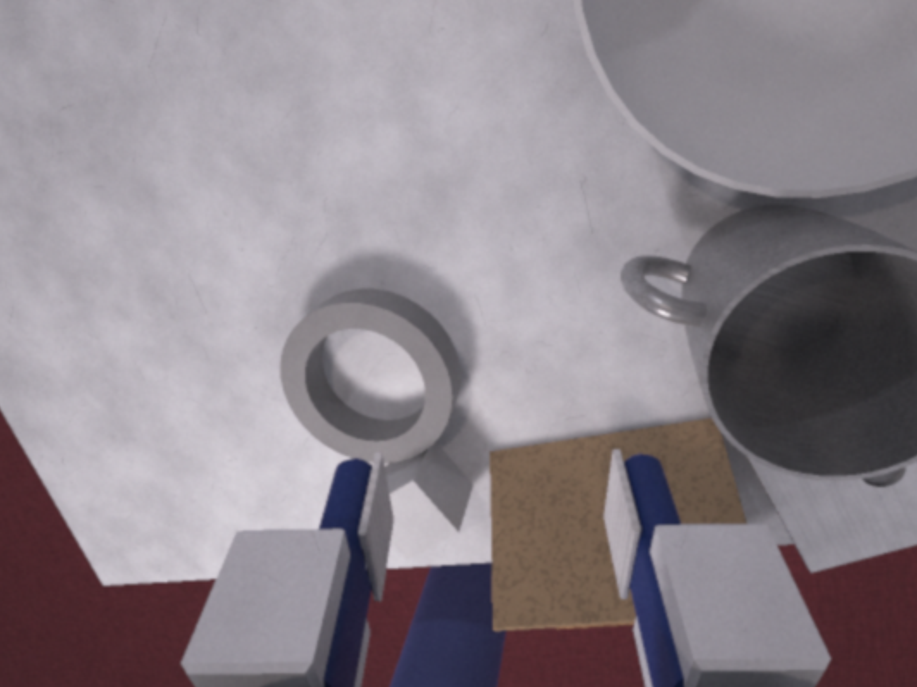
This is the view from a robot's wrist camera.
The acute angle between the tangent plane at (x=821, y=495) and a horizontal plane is 0°.
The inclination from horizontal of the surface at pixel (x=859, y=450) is 89°.
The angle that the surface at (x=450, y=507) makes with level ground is 89°.
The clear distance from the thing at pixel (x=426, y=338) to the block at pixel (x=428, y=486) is 0.5 cm.
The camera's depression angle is 61°.
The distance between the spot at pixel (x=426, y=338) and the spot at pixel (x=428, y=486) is 9.3 cm.
